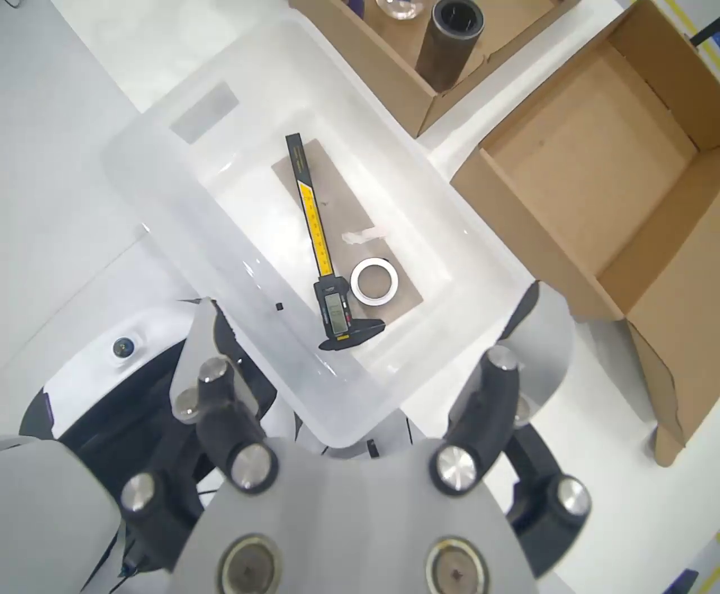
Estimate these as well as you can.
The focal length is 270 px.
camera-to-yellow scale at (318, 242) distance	283 mm
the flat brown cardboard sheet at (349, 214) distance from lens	295 mm
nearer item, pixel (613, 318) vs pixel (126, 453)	Pixel (613, 318)
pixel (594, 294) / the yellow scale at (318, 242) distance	272 mm
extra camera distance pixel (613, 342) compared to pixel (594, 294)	63 mm
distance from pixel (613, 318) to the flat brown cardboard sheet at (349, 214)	278 mm
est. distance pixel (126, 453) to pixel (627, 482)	959 mm
